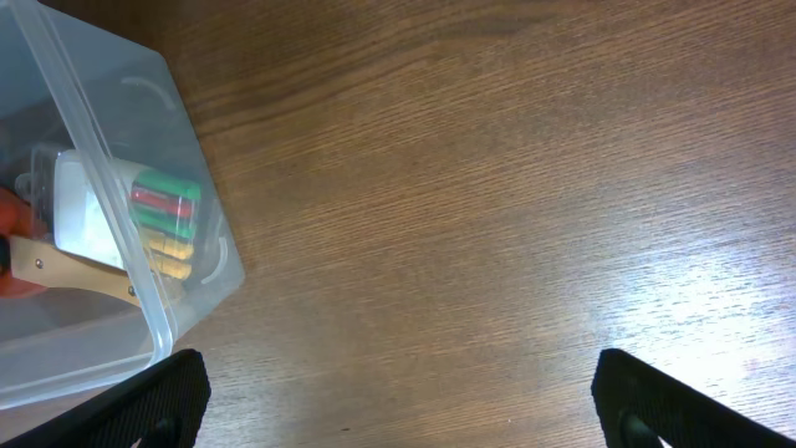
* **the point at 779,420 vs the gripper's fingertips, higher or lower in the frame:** lower
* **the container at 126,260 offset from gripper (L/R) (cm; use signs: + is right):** -12.1
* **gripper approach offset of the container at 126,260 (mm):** 84
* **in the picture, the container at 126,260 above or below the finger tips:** above
